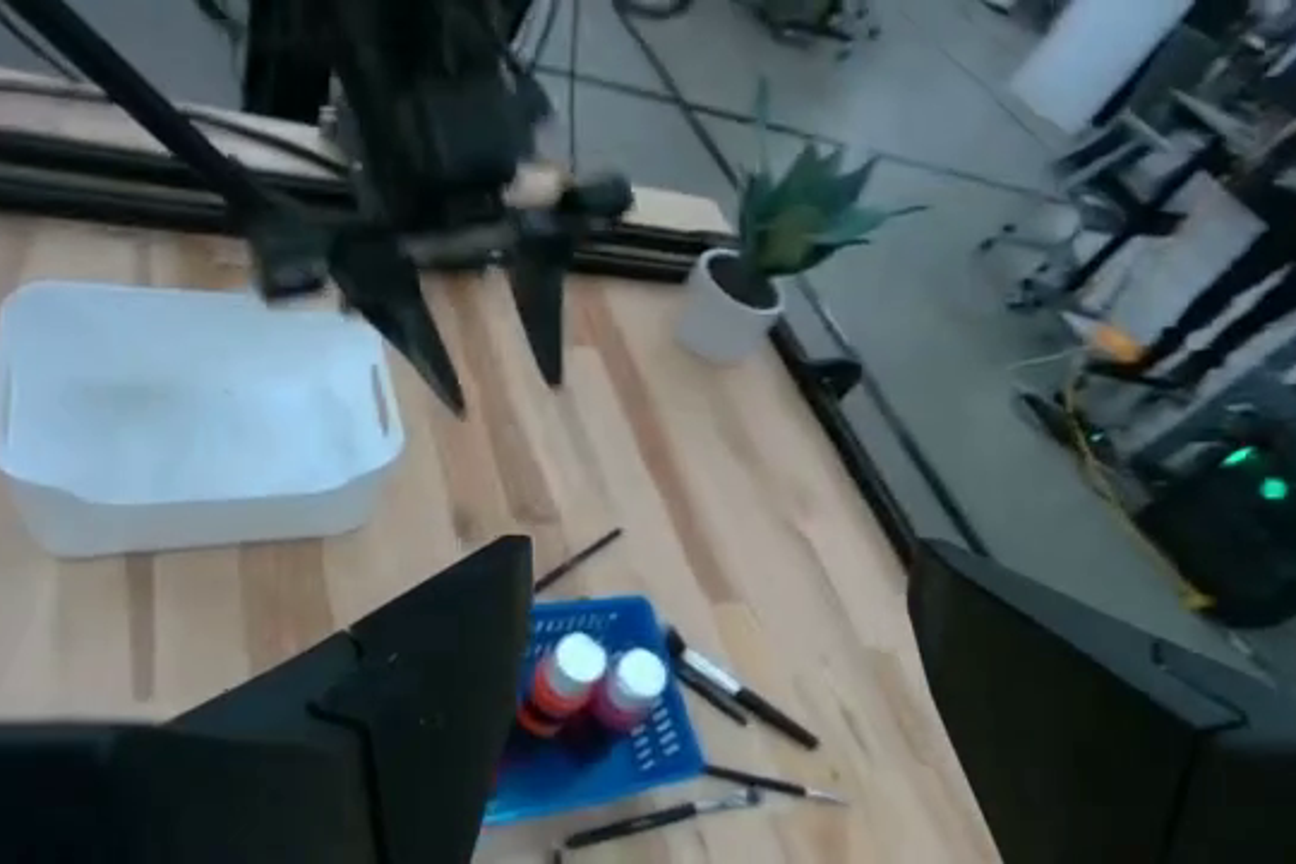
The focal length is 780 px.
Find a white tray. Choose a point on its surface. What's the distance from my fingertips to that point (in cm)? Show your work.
Where the fingertips would meet: pixel (727, 570), depth ≈ 10.9 cm
White tray: pixel (198, 409), depth ≈ 51.2 cm
Ahead = object depth − fingertip depth = 51.2 − 10.9 = 40.3 cm
Right of the fingertips ≈ -31.0 cm
Down from the fingertips ≈ -3.7 cm
Distance = √(ahead² + right² + down²) = √(40.3² + (-31.0)² + (-3.7)²) = 51.0 cm
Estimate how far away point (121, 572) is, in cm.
43.1
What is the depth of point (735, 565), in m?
0.63
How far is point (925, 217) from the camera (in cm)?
385.8
